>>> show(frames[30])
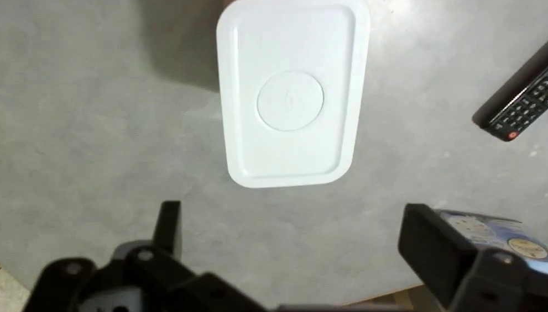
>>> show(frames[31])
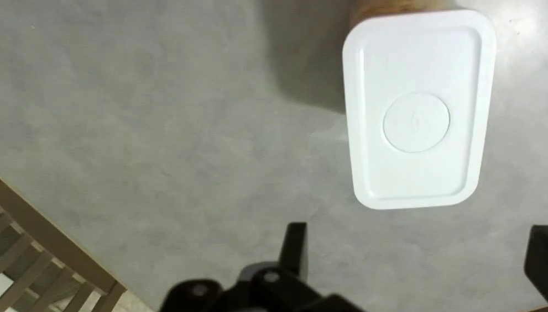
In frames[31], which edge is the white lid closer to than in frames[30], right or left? right
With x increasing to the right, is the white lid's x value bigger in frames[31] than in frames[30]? yes
